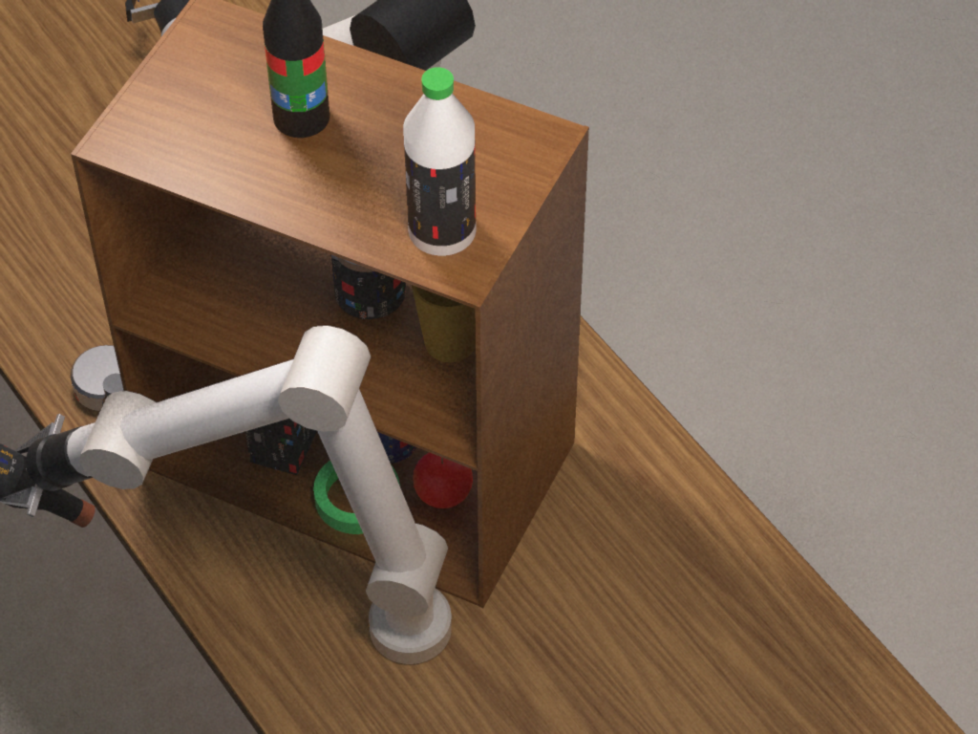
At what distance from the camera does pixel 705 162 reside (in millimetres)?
4280

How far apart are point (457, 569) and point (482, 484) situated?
267 mm

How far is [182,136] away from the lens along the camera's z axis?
2.420 metres

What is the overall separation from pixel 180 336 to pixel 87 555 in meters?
1.240

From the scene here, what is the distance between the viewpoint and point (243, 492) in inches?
112.08

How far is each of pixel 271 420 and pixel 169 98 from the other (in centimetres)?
36.2

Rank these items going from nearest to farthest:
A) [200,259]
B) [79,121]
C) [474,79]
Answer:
[200,259], [79,121], [474,79]

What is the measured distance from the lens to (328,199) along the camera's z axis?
2.368 metres

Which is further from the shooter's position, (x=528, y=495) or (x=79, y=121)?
(x=79, y=121)

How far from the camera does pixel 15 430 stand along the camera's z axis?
12.884ft

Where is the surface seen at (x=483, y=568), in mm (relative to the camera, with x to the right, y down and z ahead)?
(-6, 234, 2684)

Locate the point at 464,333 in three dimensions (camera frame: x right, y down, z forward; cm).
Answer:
(-2.7, -3.8, 255.6)

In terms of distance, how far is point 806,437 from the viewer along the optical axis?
3.913m

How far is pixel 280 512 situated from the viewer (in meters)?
2.829

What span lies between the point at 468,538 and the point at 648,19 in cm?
194.1

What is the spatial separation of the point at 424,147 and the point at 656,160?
2.125m

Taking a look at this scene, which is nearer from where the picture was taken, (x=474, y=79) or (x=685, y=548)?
(x=685, y=548)

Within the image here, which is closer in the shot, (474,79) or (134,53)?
(134,53)

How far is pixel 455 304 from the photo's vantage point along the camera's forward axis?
102.89 inches

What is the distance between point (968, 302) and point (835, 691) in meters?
1.547

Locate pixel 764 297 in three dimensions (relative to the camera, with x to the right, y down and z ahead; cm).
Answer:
(48.8, -12.3, 409.2)

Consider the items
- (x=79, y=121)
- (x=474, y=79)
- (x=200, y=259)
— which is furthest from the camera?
(x=474, y=79)

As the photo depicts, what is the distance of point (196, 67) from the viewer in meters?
2.479
